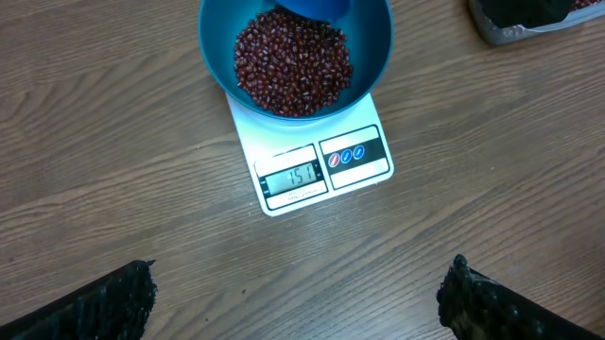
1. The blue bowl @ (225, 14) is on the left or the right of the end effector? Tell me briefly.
With respect to the fingers, the blue bowl @ (225, 14) is located on the left.
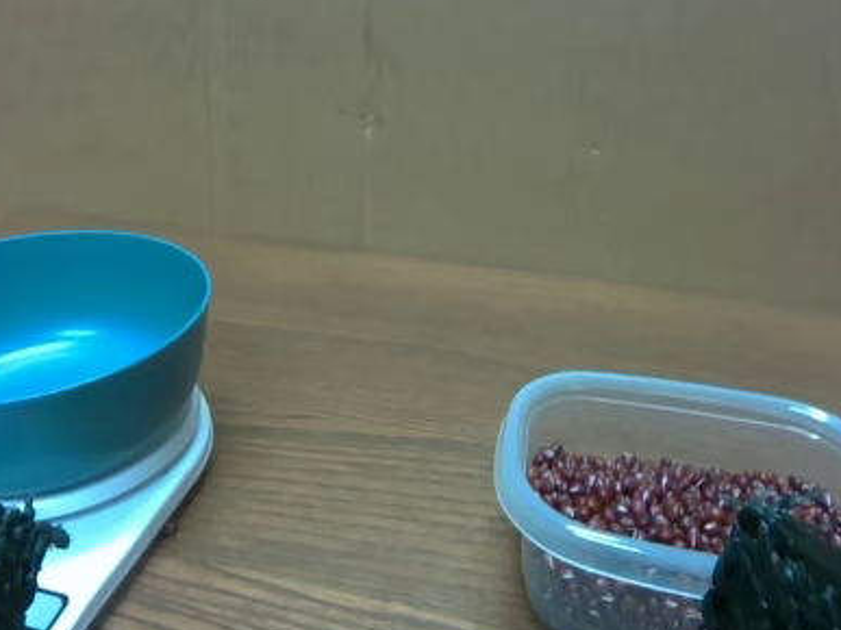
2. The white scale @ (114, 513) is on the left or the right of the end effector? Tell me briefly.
With respect to the fingers, the white scale @ (114, 513) is located on the left.
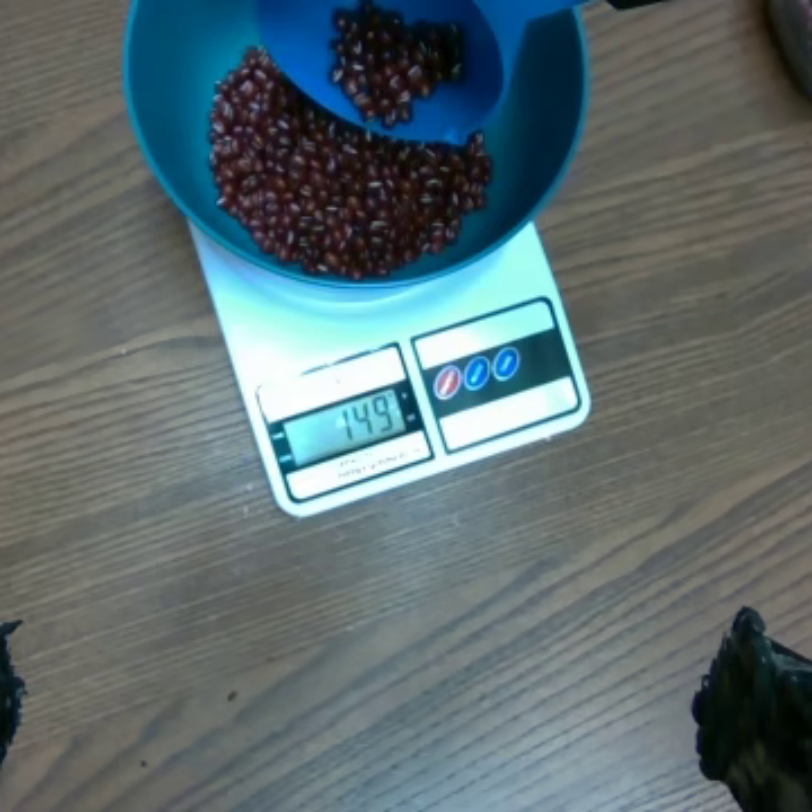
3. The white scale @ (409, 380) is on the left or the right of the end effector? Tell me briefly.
With respect to the fingers, the white scale @ (409, 380) is located on the right.
